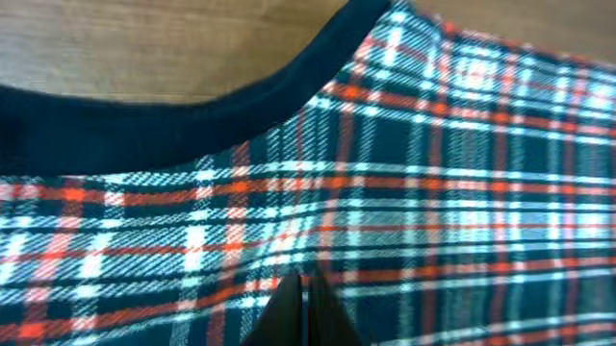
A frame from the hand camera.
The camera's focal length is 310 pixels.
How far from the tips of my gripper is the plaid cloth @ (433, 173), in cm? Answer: 8.4 cm
